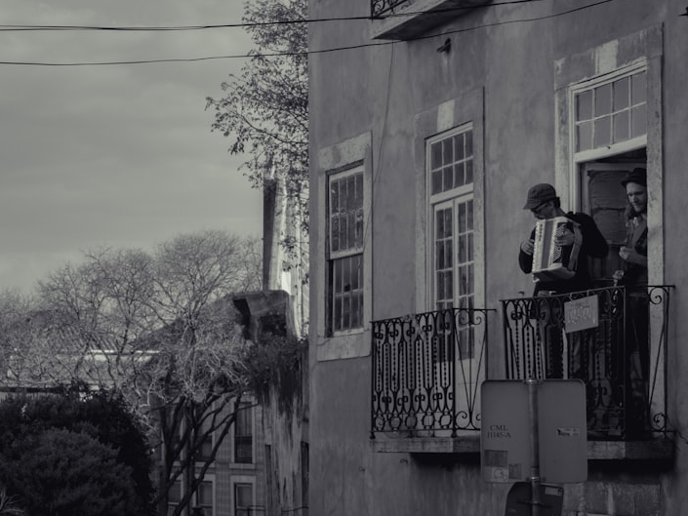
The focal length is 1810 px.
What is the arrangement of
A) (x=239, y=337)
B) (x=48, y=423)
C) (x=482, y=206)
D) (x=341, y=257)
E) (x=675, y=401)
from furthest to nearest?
(x=239, y=337) > (x=48, y=423) > (x=341, y=257) > (x=482, y=206) > (x=675, y=401)

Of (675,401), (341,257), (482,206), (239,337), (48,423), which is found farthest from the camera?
(239,337)

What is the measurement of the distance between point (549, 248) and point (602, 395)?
1265 mm

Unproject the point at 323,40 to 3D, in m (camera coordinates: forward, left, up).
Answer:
(18.38, 0.21, 2.21)

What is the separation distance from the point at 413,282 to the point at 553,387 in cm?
573

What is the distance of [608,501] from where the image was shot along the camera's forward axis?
1305cm

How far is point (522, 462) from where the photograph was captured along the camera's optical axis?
35.4 feet

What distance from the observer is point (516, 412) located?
35.7 ft

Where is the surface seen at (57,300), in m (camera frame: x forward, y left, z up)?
(52.56, 8.36, -1.25)

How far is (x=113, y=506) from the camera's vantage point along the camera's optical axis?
3119 centimetres

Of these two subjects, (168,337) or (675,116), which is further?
(168,337)

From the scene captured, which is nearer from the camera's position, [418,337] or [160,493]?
[418,337]

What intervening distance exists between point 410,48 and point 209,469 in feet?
156

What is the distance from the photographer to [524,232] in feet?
47.6

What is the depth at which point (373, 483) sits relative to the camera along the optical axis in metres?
17.2

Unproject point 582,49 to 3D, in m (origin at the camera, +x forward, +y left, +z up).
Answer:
(13.59, -1.78, 1.56)

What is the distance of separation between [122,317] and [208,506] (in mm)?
13218

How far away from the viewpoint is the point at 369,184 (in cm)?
1735

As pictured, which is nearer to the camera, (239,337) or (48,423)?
(48,423)

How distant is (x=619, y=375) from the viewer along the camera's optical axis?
12512 millimetres

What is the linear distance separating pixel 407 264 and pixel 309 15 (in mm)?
3516

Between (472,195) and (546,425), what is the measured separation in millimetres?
4921

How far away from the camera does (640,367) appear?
1256 centimetres
